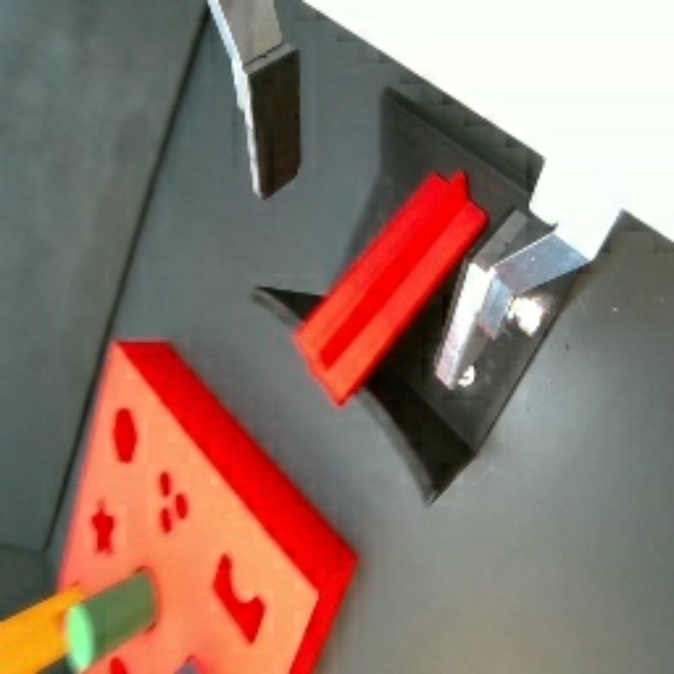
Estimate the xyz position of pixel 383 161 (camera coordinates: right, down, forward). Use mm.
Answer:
(33, -81, 251)

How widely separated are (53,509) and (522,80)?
57.7cm

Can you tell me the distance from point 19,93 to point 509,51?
0.414 meters

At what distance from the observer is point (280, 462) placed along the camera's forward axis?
30.8 cm

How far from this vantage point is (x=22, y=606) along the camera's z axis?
45.3cm

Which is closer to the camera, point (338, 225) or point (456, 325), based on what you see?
point (456, 325)

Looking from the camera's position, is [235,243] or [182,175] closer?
[235,243]

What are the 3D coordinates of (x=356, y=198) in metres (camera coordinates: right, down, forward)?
(0.018, -0.070, 0.273)

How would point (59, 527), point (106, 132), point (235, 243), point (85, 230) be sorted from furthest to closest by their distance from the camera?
point (59, 527), point (85, 230), point (106, 132), point (235, 243)

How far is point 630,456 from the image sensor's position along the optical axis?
194mm

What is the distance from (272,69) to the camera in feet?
0.419

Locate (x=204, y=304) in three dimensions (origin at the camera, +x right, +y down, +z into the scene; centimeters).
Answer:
(-10.7, -2.3, 35.2)

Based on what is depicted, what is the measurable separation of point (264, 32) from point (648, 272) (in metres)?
0.187

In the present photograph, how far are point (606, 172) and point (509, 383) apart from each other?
0.543 ft

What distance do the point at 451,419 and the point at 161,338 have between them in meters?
0.273

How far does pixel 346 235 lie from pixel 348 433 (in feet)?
0.326

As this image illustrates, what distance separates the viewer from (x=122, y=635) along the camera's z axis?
28.3 cm

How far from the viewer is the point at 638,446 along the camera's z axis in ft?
0.631

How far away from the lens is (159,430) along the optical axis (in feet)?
1.000

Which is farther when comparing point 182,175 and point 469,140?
point 182,175

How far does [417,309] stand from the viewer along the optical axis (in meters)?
0.199

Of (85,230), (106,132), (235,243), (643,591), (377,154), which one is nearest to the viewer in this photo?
(643,591)

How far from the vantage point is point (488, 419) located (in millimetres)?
222
